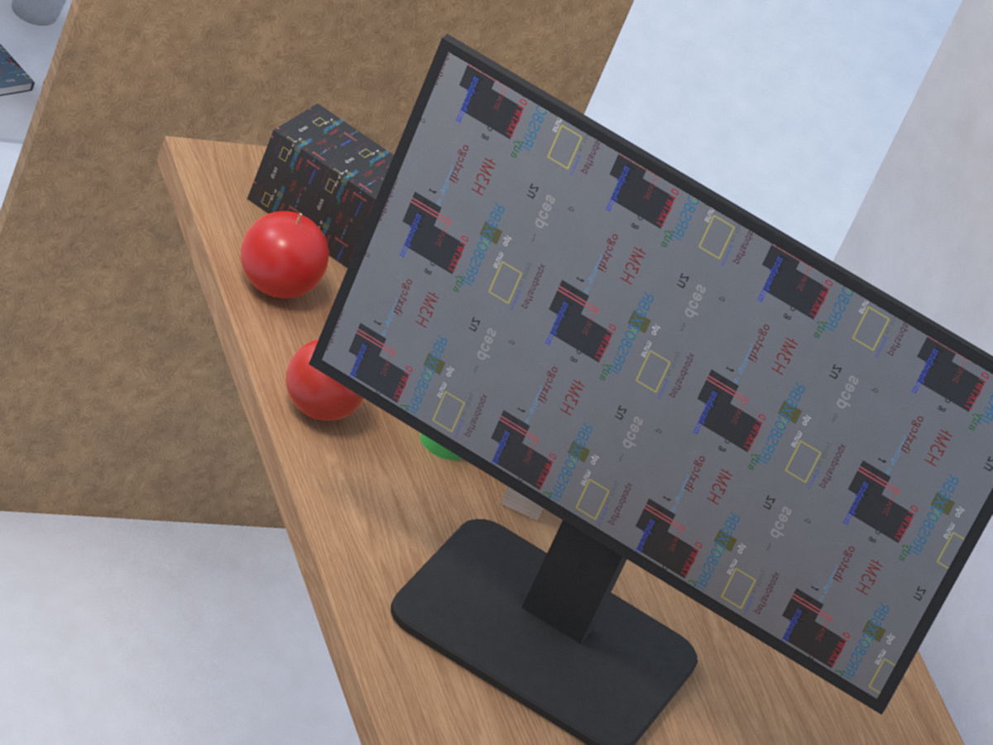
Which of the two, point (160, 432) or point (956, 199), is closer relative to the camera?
point (956, 199)

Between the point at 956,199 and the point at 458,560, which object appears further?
the point at 956,199

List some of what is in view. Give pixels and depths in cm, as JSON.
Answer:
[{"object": "monitor", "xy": [650, 411], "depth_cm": 314.2}]

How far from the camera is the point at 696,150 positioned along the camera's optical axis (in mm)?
5223

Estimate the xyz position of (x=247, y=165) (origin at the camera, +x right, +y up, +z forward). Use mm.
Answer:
(-218, 181, 3644)

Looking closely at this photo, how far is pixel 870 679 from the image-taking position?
3161mm

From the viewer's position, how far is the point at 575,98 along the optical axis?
4088 millimetres

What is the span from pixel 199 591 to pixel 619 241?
1.273 m

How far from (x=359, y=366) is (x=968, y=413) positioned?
50.1 centimetres

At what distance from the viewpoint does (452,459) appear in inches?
134.66

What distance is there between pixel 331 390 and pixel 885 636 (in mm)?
514

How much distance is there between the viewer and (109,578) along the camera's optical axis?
13.858 ft

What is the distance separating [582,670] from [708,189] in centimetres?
43.3

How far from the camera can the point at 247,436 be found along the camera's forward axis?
427.3cm

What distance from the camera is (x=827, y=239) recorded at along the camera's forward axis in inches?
203.46

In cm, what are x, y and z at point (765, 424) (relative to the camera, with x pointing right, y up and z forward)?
(20.0, -3.8, 310.2)

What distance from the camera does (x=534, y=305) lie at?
10.321 ft

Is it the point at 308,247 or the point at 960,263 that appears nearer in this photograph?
the point at 308,247
